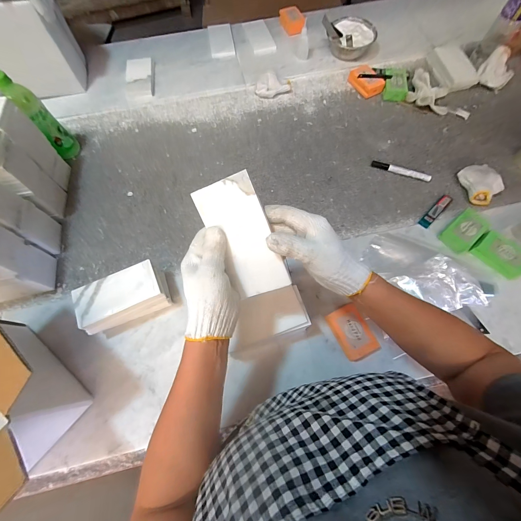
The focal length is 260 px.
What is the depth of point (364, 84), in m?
0.745
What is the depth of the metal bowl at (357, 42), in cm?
80.1
